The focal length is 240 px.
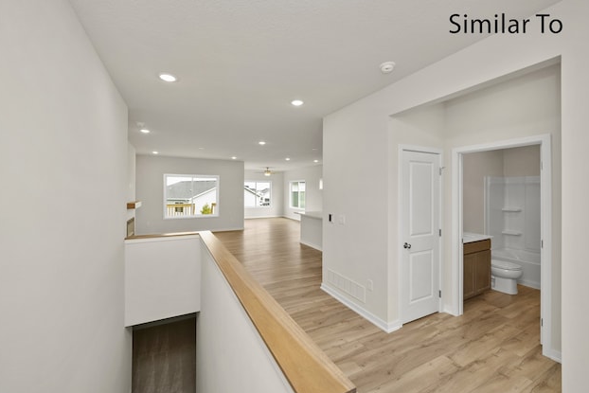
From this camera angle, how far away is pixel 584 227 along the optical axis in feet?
4.37

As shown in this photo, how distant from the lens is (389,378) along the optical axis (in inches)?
78.9

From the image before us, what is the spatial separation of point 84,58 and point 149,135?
3.65 meters

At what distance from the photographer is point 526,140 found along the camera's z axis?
90.3 inches

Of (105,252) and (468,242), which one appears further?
(468,242)

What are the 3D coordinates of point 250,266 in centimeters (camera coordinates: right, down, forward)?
(-92, 146, 496)

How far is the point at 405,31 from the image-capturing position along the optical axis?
1.68 meters

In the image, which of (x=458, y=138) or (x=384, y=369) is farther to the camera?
(x=458, y=138)

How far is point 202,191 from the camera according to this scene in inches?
341

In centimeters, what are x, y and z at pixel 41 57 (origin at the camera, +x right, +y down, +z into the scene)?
(-125, -69, 118)

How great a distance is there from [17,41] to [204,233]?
2.88 metres

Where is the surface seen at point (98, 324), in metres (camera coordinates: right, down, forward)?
(-1.77, 1.16, 2.17)

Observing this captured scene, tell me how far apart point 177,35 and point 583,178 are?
276 cm

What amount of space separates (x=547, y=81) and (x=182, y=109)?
163 inches

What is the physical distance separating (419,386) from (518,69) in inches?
98.5

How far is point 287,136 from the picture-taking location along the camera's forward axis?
5.00m

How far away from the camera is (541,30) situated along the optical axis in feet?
4.92

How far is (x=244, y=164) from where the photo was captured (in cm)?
976

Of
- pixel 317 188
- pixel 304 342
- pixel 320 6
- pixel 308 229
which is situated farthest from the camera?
pixel 317 188

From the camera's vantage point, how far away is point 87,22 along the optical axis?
1590mm

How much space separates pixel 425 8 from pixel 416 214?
6.76ft

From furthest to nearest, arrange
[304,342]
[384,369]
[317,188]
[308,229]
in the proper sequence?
[317,188] → [308,229] → [384,369] → [304,342]

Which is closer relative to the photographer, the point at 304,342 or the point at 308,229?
the point at 304,342
